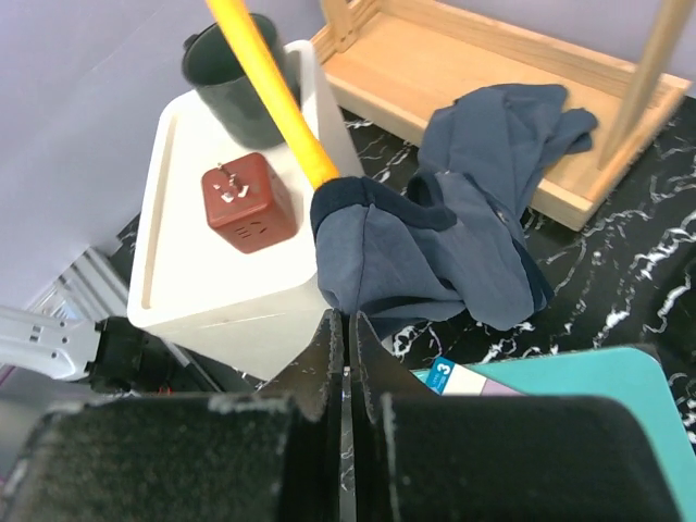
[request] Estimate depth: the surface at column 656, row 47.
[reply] Its depth is about 403 millimetres.
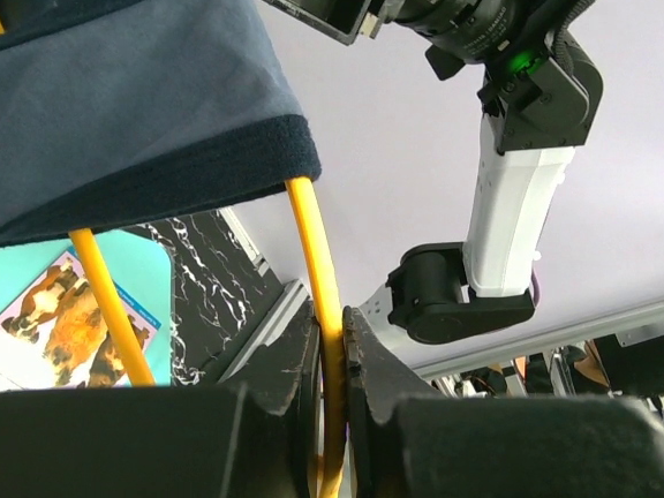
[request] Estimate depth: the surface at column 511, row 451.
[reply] Its depth is about 31 millimetres.
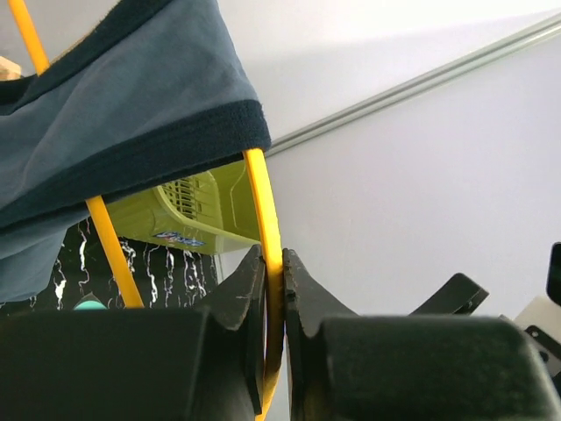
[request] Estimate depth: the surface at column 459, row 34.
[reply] Its depth is about 683 millimetres.
